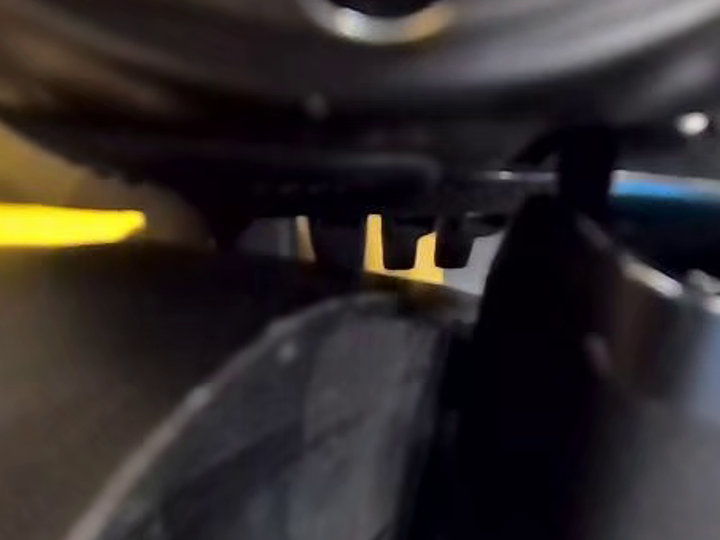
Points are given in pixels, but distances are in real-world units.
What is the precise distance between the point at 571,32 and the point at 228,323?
0.046 m

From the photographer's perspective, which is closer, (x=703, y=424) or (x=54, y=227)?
(x=703, y=424)

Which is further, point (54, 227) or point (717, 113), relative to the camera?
point (54, 227)

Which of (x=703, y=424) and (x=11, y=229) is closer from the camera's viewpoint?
(x=703, y=424)

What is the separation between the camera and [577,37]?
0.045 m

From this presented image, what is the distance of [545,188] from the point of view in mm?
62

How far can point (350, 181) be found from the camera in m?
0.063

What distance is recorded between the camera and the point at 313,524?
0.061 meters

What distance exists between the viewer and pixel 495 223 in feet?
0.302

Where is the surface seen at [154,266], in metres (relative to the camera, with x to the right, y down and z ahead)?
(-0.027, 0.000, 0.063)

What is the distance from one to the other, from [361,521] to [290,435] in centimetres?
2.0

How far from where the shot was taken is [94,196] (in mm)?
82

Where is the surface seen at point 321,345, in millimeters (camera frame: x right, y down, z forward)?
(-5, 9, 57)

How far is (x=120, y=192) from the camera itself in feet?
0.276

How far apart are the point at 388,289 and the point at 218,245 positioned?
33 mm

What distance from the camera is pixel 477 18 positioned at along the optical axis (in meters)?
0.044

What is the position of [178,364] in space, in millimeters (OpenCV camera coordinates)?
(-20, 10, 52)

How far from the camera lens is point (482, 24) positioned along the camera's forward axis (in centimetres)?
4.5

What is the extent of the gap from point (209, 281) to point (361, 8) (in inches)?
1.41

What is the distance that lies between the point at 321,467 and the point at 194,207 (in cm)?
4.3
